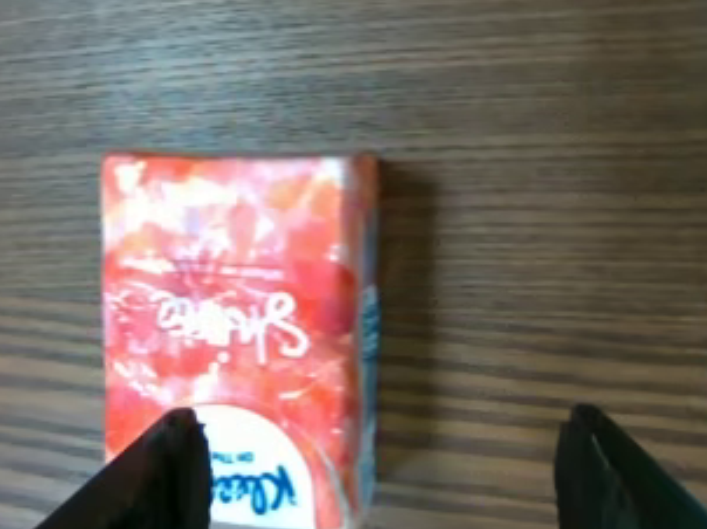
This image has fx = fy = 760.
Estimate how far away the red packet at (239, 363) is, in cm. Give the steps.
Physical size ≈ 6.9 cm
Edges: (239, 160), (239, 523)
Size in pixels = 523 − 160 = 363 px
Distance = focal length × physical size ÷ size in pixels = 760 × 6.9 ÷ 363 = 14.4 cm
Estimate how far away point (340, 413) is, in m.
0.140
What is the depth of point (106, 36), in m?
0.181
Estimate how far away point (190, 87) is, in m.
0.175
